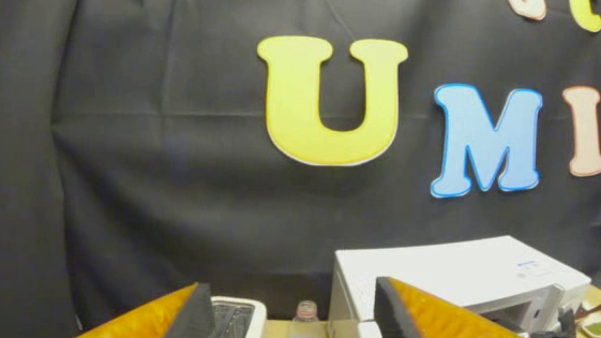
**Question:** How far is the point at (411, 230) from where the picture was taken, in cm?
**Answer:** Somewhere near 79.8 cm.

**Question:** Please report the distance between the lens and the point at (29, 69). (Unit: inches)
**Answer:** Maybe 20.9 in.

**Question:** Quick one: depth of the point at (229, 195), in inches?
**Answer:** About 29.0 in.

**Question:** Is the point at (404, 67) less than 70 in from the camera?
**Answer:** yes

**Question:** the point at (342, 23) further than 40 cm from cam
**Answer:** yes

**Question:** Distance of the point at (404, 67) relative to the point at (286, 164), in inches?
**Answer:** approx 15.2 in

